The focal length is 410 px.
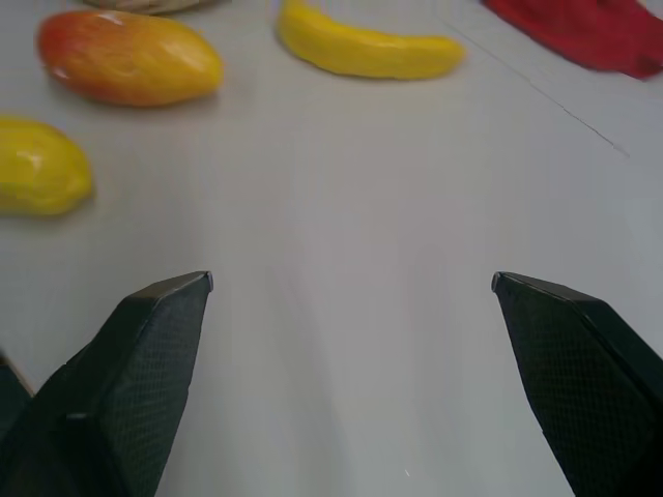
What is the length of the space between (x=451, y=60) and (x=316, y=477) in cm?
31.1

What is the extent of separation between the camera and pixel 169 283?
9.0cm

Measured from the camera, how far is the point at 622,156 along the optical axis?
0.33m

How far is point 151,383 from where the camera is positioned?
0.07 meters

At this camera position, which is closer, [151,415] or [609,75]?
[151,415]

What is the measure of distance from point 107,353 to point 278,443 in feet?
0.45

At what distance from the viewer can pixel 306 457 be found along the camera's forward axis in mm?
179

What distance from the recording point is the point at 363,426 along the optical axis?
190 mm

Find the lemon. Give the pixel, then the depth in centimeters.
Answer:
(38, 168), 18.9 centimeters

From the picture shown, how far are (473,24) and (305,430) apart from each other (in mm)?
402

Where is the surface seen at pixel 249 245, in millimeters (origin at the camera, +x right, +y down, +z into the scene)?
(-42, -1, 225)

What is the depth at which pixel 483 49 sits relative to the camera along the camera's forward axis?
37.9 cm

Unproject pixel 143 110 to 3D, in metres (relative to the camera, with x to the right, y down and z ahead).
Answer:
(-0.116, -0.088, 0.258)

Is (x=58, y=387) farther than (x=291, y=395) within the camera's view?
No

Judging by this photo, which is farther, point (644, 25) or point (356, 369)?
point (644, 25)

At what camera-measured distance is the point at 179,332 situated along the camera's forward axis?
81 millimetres

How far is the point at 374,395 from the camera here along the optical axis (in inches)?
7.77

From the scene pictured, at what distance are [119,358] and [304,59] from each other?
30.2 cm
